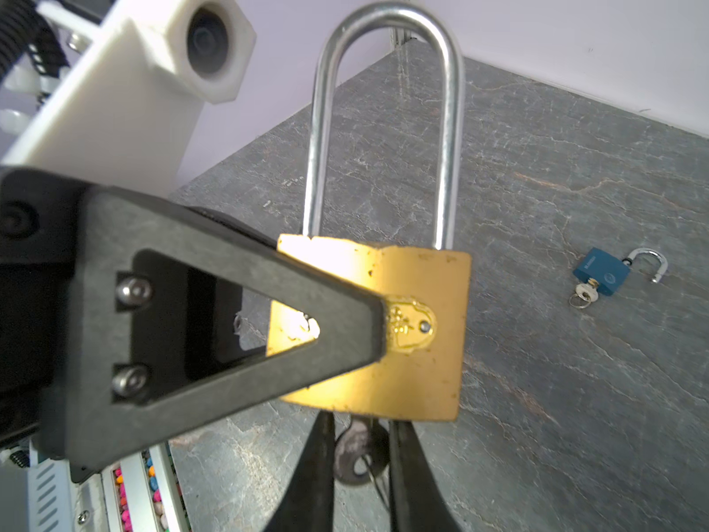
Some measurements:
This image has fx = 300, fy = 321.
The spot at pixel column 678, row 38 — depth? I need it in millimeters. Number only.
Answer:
365
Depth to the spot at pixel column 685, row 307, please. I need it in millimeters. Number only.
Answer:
279
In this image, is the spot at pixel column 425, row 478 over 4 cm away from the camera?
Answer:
Yep.
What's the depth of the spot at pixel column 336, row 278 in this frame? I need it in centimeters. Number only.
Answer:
8.2
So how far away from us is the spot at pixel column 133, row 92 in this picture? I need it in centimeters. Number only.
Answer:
9.4
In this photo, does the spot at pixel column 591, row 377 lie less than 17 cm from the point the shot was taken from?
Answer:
Nope.
